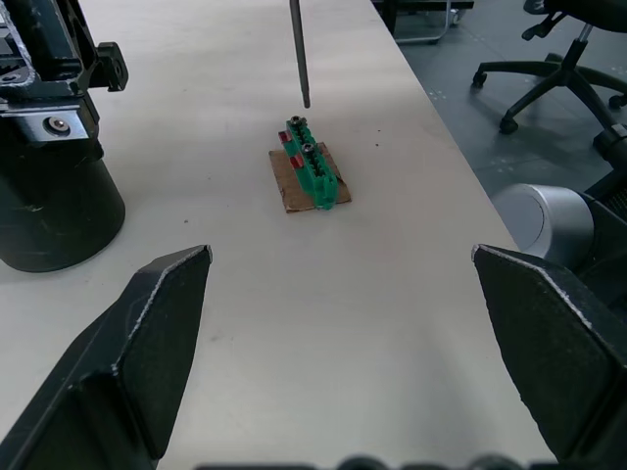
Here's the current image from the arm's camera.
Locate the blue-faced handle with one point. no blue-faced handle visible
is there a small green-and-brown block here yes
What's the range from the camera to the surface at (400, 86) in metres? 0.228 meters
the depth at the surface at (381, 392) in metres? 0.116 meters
